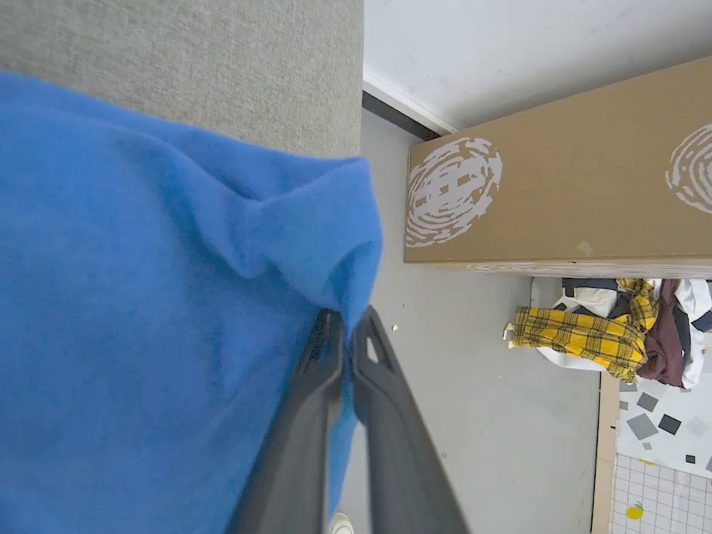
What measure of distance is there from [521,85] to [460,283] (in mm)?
435

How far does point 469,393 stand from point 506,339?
210 mm

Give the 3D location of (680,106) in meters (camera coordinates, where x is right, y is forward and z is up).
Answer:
(0.383, 0.430, 0.189)

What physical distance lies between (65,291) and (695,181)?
1.880ft

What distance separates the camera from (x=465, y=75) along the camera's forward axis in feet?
1.98

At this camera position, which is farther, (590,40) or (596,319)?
(596,319)

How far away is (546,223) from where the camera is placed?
546mm

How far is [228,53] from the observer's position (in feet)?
0.52

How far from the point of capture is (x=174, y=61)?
14.1 cm

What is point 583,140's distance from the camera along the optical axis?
0.52 m

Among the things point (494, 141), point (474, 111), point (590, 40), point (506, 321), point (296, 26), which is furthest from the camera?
point (506, 321)

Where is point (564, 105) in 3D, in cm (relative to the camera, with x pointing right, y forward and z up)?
(30.2, 53.8, 23.4)

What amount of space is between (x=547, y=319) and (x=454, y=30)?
0.75 meters

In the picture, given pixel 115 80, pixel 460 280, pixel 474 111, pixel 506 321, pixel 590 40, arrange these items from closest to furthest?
pixel 115 80
pixel 590 40
pixel 474 111
pixel 460 280
pixel 506 321

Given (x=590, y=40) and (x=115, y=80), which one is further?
(x=590, y=40)

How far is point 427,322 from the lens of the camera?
2.659 ft

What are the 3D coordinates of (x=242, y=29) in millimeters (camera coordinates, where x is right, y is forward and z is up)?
(-51, 164, 107)

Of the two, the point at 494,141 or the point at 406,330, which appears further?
the point at 406,330

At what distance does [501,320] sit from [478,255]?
45.1 cm

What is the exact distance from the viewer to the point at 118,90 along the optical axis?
0.13 m

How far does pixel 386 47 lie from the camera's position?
548 millimetres

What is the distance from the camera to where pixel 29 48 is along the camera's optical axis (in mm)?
108

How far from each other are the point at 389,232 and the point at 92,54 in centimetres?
64.0
